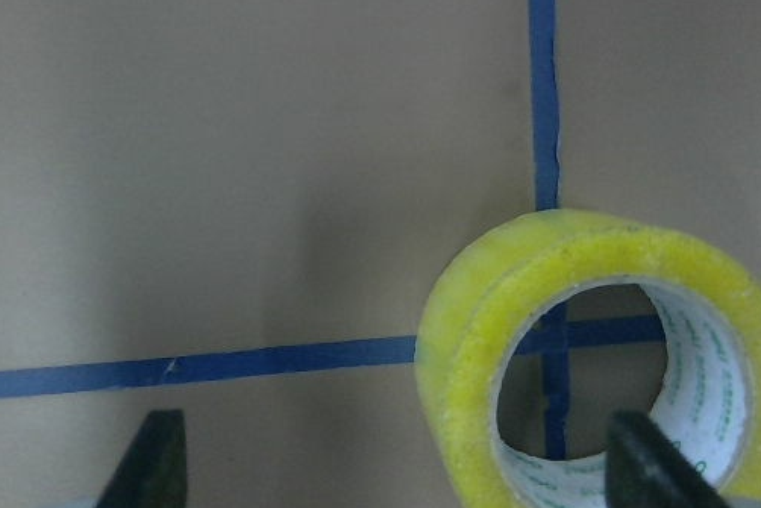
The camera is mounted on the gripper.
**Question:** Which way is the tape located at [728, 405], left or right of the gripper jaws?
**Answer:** Hmm, right.

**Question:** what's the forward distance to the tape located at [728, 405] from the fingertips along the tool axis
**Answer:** About 4.7 centimeters.

